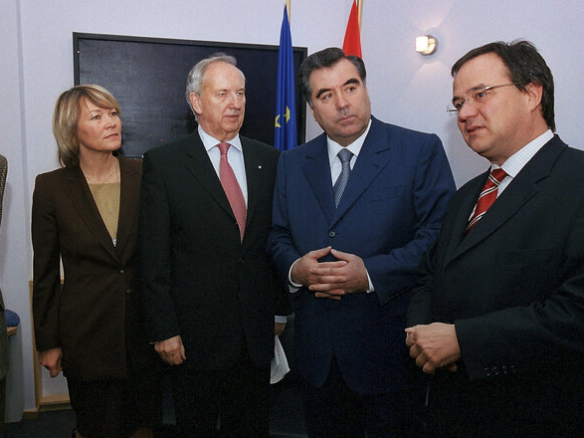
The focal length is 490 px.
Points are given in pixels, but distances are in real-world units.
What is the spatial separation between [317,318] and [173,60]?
247 cm

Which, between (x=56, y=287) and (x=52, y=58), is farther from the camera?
(x=52, y=58)

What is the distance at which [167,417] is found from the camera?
2489 millimetres

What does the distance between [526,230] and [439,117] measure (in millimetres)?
2083

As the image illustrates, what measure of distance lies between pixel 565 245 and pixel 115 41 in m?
3.14

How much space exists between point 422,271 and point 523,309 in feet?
1.38

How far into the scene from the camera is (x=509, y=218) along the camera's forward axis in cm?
127

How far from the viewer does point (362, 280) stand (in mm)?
1582

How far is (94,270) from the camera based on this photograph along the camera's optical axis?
1.91 m

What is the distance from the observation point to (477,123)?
1355 millimetres

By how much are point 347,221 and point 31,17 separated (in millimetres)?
2888

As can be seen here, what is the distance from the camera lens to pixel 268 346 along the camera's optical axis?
1.87 meters

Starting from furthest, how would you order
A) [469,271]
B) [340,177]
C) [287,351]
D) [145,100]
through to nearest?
[145,100]
[287,351]
[340,177]
[469,271]

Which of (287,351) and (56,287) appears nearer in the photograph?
(56,287)

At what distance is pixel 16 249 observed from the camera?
319 cm

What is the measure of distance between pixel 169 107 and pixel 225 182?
6.02 ft

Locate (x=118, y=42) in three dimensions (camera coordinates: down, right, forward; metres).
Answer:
(-1.25, -1.22, 3.33)

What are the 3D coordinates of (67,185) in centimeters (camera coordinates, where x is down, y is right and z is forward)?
(-14, -93, 194)

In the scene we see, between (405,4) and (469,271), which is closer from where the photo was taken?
(469,271)

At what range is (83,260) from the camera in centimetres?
192

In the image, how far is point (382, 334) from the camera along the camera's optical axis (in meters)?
1.67

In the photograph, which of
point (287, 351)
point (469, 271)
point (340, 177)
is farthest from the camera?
point (287, 351)

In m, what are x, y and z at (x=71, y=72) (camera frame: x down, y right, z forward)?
(-1.04, -1.57, 3.33)
